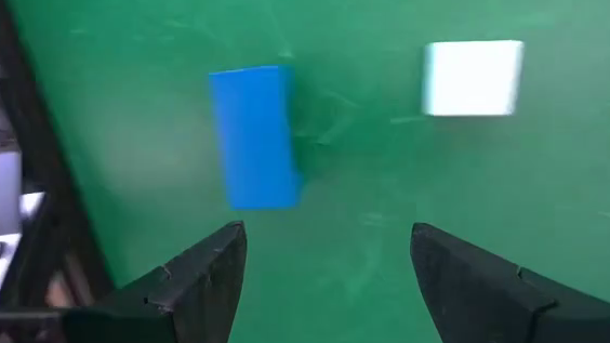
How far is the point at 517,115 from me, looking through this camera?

15.5 centimetres

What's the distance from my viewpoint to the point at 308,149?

17.2 centimetres

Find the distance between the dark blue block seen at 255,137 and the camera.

14.4 centimetres

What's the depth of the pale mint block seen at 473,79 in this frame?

14.1 centimetres

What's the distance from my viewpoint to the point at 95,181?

19.4 centimetres

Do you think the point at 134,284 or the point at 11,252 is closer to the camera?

the point at 134,284

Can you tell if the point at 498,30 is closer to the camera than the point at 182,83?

yep

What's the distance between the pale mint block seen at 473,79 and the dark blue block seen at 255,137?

9.0 centimetres

